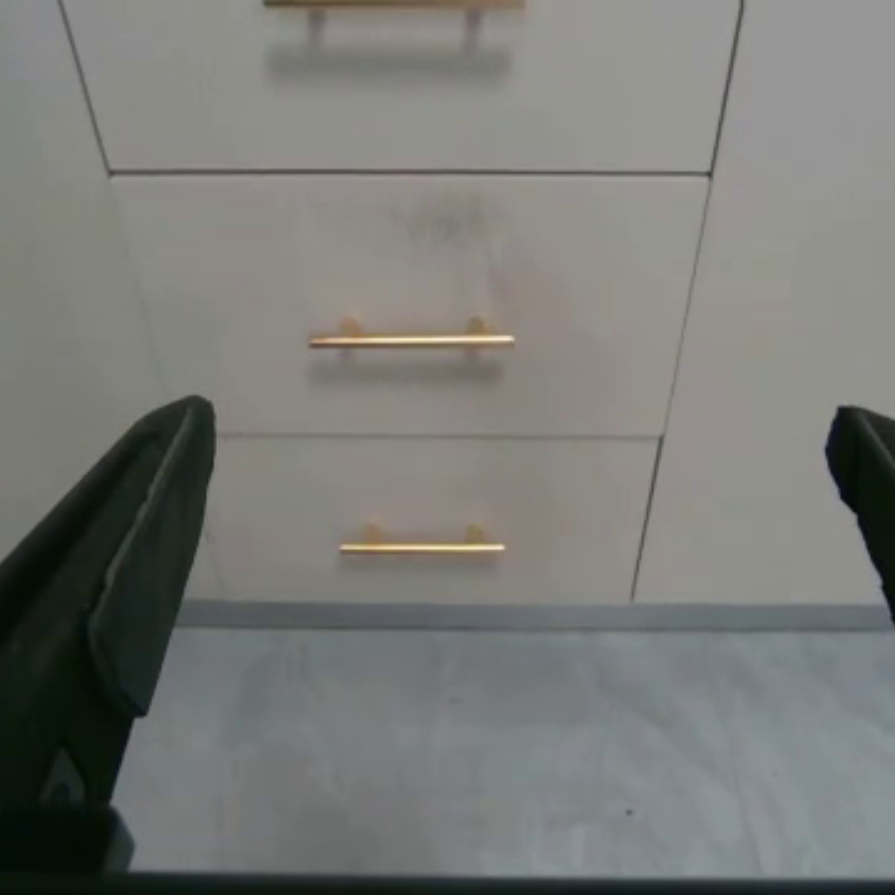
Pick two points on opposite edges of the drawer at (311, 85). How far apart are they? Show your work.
True size ≈ 38.3 cm
Edge pixels: (88, 85), (724, 85)
Apparent size = 724 − 88 = 636 px
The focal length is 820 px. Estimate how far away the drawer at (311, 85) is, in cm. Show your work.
Depth = focal length × true size ÷ apparent size = 820 × 38.3 ÷ 636 = 49.4 cm
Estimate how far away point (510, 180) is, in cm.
52.5
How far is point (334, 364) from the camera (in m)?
0.61
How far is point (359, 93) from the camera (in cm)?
49.1
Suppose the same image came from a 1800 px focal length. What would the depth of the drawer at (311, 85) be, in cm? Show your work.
Depth = focal length × true size ÷ apparent size = 1800 × 38.3 ÷ 636 = 108.4 cm
